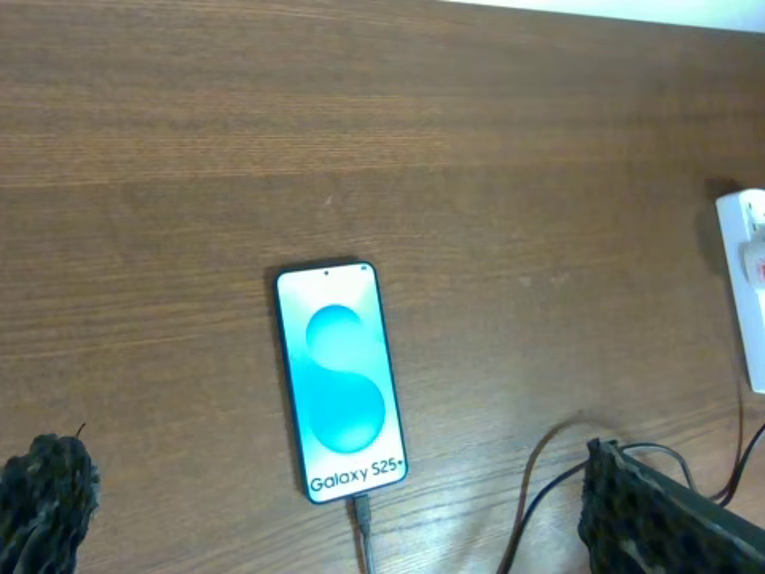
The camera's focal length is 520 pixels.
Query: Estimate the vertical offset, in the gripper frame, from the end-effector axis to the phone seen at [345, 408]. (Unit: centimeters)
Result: down 16.0 cm
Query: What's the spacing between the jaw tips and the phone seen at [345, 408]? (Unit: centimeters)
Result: 26.7 cm
